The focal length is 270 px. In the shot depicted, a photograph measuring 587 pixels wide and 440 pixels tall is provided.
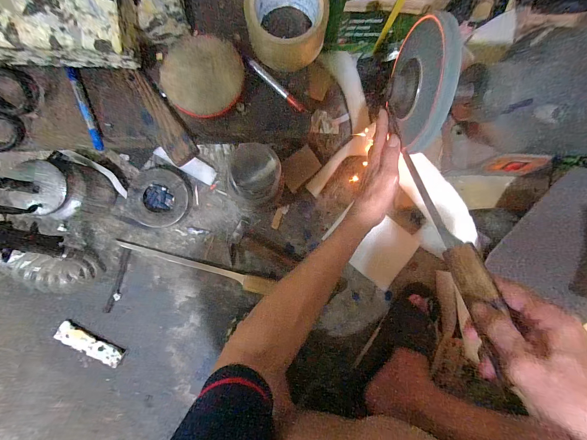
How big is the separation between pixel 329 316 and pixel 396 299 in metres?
0.14

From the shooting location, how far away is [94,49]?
0.27 meters

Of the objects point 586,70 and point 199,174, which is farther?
point 199,174

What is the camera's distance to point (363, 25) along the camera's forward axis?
49.8cm

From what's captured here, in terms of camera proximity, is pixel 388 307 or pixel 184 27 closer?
pixel 184 27

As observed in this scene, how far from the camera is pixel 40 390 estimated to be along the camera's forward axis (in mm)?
535

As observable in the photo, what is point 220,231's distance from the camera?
1.798ft

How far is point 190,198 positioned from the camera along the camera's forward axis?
0.54 metres

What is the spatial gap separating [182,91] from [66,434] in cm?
68.4

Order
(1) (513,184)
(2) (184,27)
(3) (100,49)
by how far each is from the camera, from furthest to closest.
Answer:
(1) (513,184) > (2) (184,27) > (3) (100,49)

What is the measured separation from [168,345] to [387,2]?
0.74 m

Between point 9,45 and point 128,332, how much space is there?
480 mm

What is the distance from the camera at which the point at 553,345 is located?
21.0 centimetres

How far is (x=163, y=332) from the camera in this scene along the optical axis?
1.753ft

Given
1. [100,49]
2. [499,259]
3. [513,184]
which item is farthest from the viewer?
[513,184]

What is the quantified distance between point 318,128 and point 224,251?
0.32 m

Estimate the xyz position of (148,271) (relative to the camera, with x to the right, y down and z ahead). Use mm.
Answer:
(-288, 103, 532)

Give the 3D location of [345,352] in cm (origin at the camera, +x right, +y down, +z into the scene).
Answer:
(10.3, 26.4, 53.6)

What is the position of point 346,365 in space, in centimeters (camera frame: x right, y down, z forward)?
(10.5, 28.6, 52.8)

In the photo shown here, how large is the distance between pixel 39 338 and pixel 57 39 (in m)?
0.56

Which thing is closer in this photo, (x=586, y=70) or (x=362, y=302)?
(x=586, y=70)

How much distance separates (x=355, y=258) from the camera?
0.56 m

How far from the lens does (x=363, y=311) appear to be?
552 millimetres
